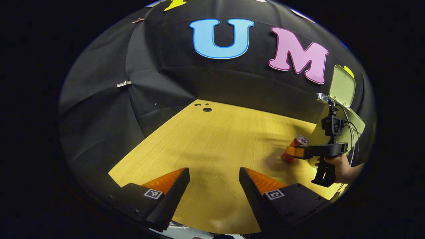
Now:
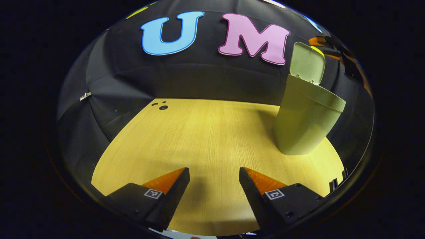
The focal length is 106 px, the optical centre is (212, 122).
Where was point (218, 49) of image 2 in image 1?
[268, 62]
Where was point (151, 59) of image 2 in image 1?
[200, 60]
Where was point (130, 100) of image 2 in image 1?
[173, 96]
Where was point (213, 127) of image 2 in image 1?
[255, 136]
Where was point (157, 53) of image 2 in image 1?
[210, 56]
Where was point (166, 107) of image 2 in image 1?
[210, 109]
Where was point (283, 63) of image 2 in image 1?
[322, 82]
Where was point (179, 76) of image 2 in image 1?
[227, 82]
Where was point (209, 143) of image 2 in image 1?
[252, 150]
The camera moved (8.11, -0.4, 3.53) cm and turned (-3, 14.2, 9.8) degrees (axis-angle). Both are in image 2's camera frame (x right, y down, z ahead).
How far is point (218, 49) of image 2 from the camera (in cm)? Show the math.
In image 1: (268, 62)
Lens distortion: too large to triangulate
Depth by eye ≈ 37.8 cm
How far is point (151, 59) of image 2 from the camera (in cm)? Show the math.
In image 1: (200, 60)
Lens distortion: too large to triangulate
Depth by eye ≈ 39.2 cm
